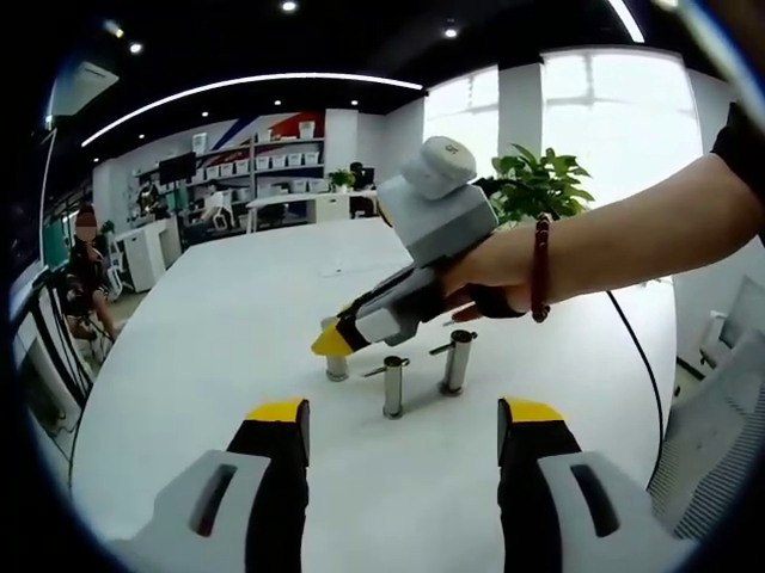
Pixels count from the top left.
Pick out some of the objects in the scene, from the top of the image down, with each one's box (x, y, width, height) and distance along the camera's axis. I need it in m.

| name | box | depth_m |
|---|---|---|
| white storage bin | [299, 121, 17, 17] | 4.267 |
| green potted plant | [476, 144, 118, 80] | 0.666 |
| white storage bin | [304, 152, 16, 14] | 4.535 |
| white storage bin | [287, 153, 15, 14] | 4.340 |
| white storage bin | [256, 155, 14, 16] | 4.071 |
| green potted plant | [328, 170, 27, 22] | 3.173 |
| white storage bin | [292, 179, 15, 14] | 4.507 |
| white desk | [246, 190, 131, 43] | 2.770 |
| metal cylinder | [322, 316, 26, 66] | 0.239 |
| metal cylinder | [439, 329, 36, 67] | 0.210 |
| metal cylinder | [382, 356, 22, 63] | 0.200 |

